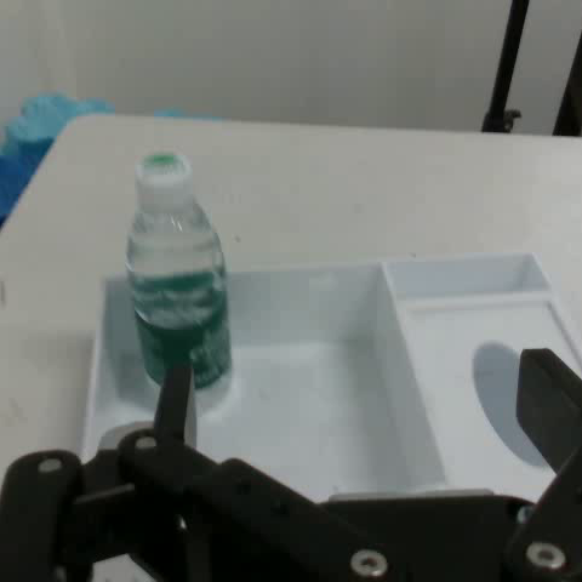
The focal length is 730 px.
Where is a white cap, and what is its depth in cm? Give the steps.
Position in the image: (163, 172)
Endpoints: (164, 153), (164, 210)
Size in the image = 210 - 153 = 57 px
Actual size ≈ 3.1 cm
Depth = focal length · actual size / size in the image = 730 · 3.1 / 57 = 39.7 cm
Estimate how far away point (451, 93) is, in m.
1.14
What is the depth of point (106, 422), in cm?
46.9
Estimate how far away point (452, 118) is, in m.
1.17
